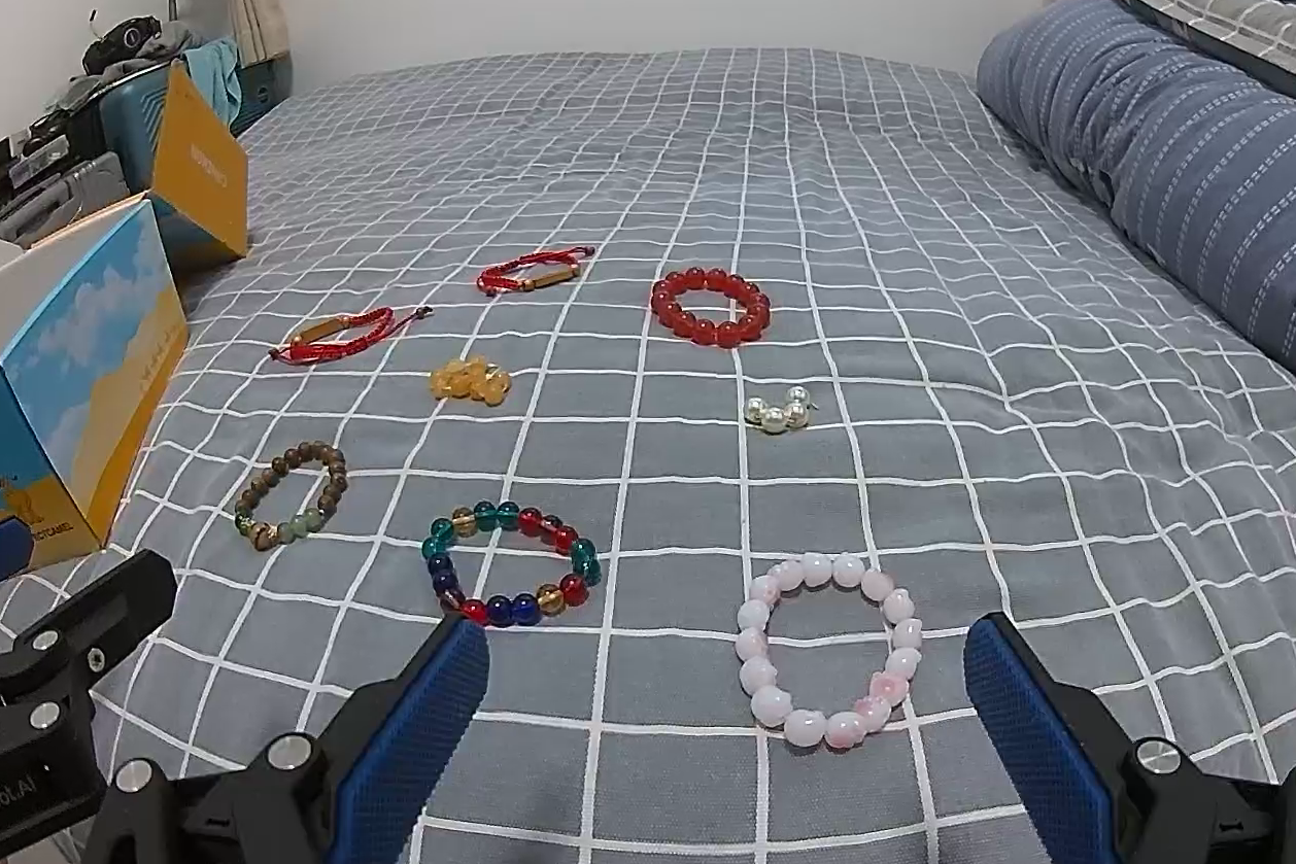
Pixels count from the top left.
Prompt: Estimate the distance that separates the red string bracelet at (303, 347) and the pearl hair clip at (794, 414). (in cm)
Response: About 29.6 cm.

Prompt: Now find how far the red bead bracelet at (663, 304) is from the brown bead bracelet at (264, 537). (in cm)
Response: About 24.8 cm.

